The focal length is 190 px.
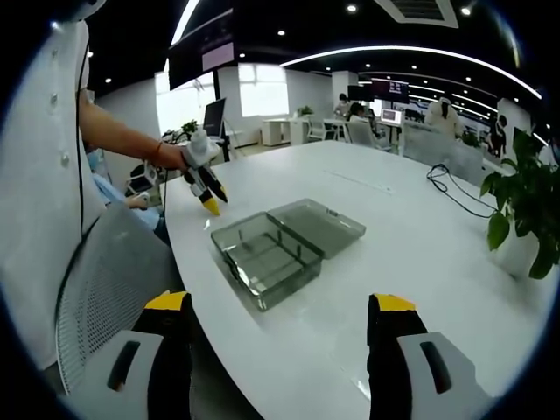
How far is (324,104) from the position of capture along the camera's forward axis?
19.117 ft

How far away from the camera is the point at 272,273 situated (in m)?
0.284

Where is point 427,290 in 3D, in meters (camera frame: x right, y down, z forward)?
(0.236, 0.123, 0.210)

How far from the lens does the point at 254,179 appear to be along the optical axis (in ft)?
2.132

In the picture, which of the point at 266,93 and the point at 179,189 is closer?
the point at 179,189

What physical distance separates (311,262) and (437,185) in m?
0.651

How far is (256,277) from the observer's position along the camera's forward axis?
10.95 inches

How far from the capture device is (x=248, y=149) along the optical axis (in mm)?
4665

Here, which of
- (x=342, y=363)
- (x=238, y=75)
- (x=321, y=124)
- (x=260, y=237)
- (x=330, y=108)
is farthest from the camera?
(x=330, y=108)

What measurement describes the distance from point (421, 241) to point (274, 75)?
6.114m

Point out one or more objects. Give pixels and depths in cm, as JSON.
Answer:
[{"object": "box", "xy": [262, 254], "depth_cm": 32.4}]

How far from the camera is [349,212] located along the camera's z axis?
16.77 inches

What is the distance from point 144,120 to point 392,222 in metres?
5.300

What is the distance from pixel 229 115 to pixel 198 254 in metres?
5.155

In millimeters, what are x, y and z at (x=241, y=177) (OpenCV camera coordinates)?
(-152, -141, 687)

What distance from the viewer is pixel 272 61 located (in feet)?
14.176

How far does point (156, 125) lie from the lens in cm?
353.6

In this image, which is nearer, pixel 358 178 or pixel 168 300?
pixel 168 300
